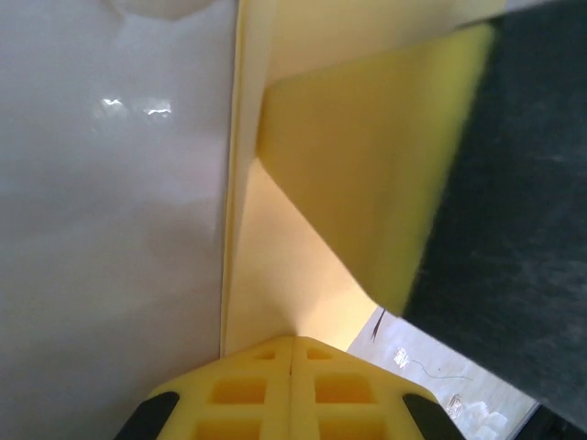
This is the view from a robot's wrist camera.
Is the surface at (x=268, y=180) further away from the camera than the surface at (x=375, y=314)?
Options: No | Yes
No

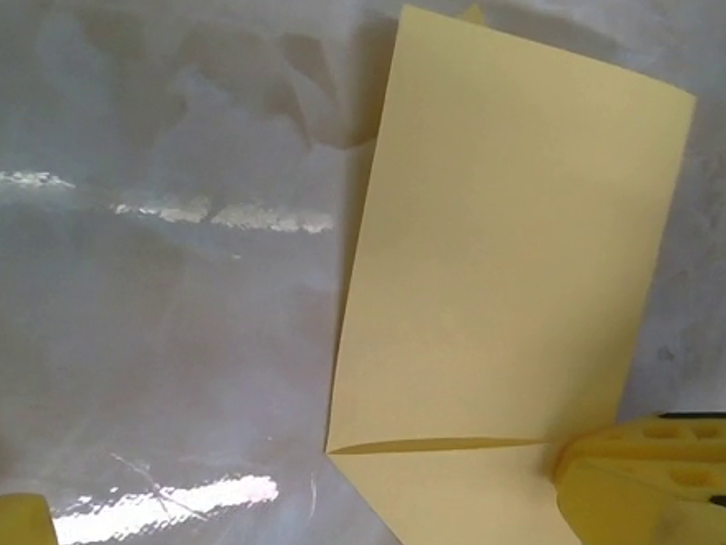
Is the surface at (x=641, y=9) further away from the camera than the surface at (x=180, y=300)?
Options: Yes | No
Yes

